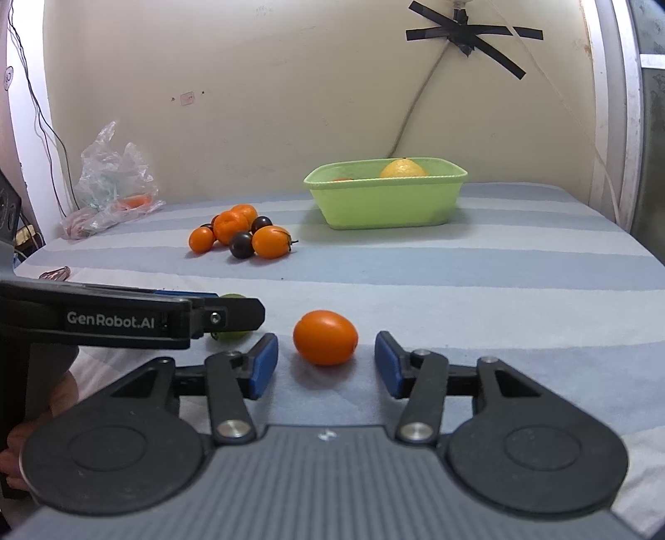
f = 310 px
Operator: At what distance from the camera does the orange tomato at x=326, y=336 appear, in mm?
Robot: approximately 155 mm
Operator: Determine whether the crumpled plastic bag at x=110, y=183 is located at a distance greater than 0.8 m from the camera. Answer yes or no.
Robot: no
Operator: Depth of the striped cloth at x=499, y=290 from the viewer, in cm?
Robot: approximately 19.7 cm
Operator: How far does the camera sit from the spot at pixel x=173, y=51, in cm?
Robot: approximately 44.4 cm
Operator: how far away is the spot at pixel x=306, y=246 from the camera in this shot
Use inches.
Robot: approximately 12.0 in
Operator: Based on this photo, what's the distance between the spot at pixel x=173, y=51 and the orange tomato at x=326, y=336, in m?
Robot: approximately 0.625 m
